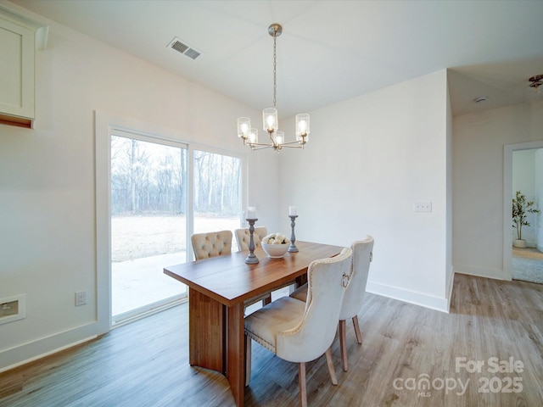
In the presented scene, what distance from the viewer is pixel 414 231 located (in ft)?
9.21

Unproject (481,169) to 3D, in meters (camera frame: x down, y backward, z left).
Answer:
(-0.61, -3.81, -3.72)

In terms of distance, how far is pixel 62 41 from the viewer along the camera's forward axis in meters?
1.92

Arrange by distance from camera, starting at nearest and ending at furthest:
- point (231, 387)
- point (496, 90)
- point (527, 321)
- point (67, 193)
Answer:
point (231, 387) < point (67, 193) < point (527, 321) < point (496, 90)

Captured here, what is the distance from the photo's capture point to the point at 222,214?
10.9 ft

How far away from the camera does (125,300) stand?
2369 mm

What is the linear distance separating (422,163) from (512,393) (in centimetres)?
224

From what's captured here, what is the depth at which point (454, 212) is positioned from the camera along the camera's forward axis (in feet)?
13.3

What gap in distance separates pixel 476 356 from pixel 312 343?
164cm

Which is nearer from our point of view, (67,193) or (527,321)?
(67,193)

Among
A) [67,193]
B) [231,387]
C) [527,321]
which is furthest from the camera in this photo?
[527,321]

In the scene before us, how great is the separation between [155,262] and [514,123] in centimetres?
584

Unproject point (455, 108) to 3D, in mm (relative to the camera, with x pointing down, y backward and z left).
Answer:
(-1631, -3674, -3138)

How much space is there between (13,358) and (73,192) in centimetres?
136

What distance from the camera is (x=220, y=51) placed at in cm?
228

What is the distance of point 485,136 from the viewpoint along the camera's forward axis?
148 inches

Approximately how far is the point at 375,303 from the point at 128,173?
11.1 feet

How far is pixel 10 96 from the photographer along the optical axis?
152 centimetres

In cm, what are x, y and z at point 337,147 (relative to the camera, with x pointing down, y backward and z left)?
(-91, -349, -107)

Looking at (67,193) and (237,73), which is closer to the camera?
(67,193)

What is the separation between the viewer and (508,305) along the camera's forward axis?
267 centimetres

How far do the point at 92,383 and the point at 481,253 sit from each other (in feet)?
18.0

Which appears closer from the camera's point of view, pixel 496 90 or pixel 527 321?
pixel 527 321
